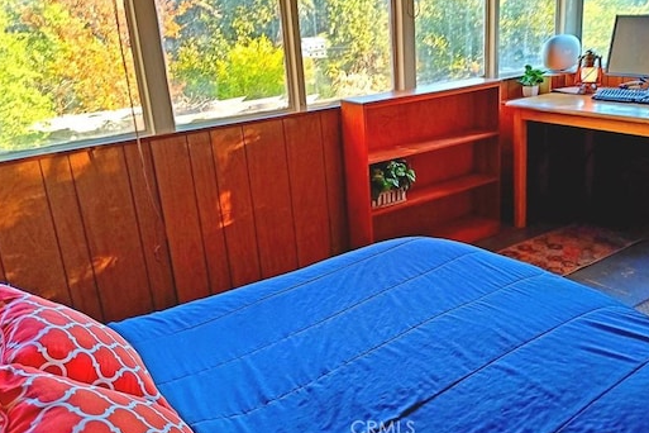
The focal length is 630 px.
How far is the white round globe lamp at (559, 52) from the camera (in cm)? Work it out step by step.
Opposite edges: (542, 52), (581, 52)
Physical size ~ 25.0 cm
Apparent size = 581 - 542 = 39 px
Depth = focal length * physical size / apparent size = 630 * 25.0 / 39 = 403.8 cm
